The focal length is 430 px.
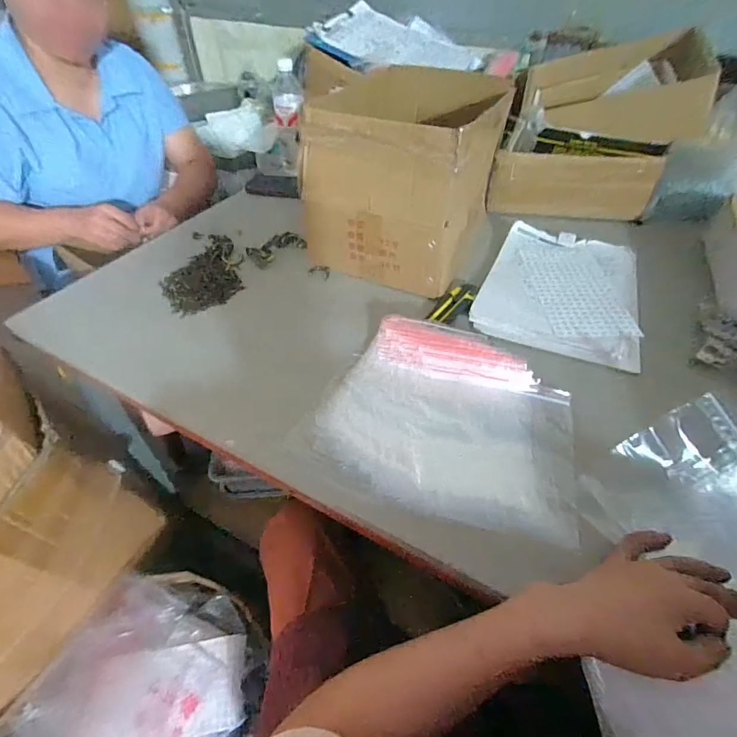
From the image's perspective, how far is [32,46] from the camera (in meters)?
0.73

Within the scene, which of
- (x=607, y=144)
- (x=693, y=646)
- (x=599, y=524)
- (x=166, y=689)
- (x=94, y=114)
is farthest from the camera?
(x=94, y=114)

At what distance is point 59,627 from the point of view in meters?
0.73

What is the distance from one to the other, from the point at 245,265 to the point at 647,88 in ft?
2.70

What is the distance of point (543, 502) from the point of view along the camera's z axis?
445 mm

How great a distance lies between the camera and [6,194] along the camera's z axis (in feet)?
2.68

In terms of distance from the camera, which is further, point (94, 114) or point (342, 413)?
point (94, 114)

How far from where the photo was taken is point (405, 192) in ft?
1.94

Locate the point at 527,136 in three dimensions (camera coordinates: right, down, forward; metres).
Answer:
(0.290, -0.424, 0.778)

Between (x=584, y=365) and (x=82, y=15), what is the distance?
991 millimetres

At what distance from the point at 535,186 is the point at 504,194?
0.192ft

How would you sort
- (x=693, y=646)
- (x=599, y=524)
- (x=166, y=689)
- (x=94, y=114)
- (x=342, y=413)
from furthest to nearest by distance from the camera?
(x=94, y=114) > (x=166, y=689) > (x=342, y=413) > (x=599, y=524) > (x=693, y=646)

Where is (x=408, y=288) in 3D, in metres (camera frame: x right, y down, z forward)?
(0.064, -0.128, 0.681)

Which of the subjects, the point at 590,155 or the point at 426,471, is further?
the point at 590,155

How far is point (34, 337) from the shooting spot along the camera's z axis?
666 millimetres

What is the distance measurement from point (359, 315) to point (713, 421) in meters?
0.46

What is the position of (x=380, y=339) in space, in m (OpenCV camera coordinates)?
(0.016, -0.041, 0.598)

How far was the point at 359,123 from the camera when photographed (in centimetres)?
58.6

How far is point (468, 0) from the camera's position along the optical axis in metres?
1.04

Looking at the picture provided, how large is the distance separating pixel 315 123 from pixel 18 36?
59.1 cm

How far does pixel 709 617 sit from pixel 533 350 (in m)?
0.32

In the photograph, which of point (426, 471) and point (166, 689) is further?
point (166, 689)

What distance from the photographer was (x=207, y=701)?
26.28 inches
